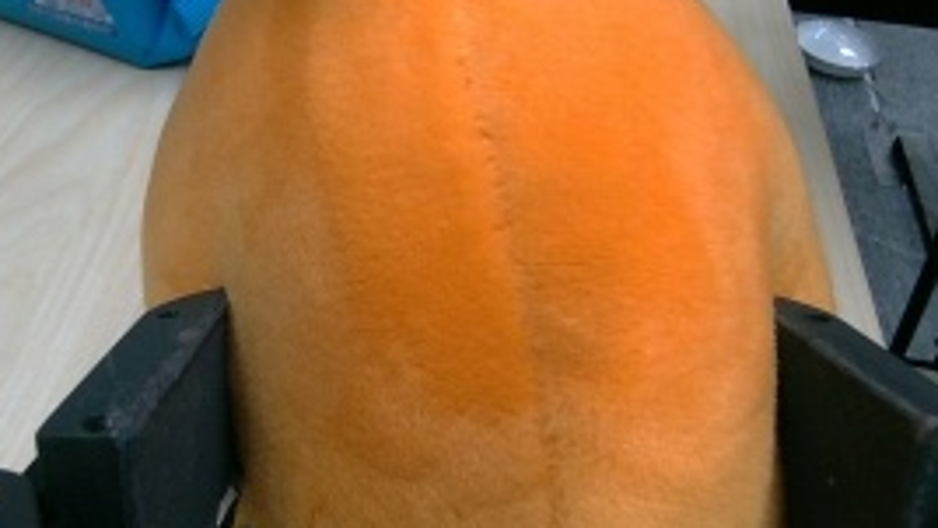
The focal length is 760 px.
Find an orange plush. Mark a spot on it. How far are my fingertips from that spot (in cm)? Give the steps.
Where the fingertips would meet: pixel (477, 340), depth ~ 11.4 cm
Orange plush: pixel (477, 183), depth ~ 7.2 cm
Ahead = object depth - fingertip depth = 7.2 - 11.4 = -4.2 cm
Right of the fingertips ~ -0.3 cm
Down from the fingertips ~ -1.8 cm
Distance = sqrt(ahead**2 + right**2 + down**2) = sqrt((-4.2)**2 + (-0.3)**2 + (-1.8)**2) = 4.6 cm
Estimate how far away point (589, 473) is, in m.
0.069
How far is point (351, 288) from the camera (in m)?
0.074
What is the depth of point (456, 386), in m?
0.070
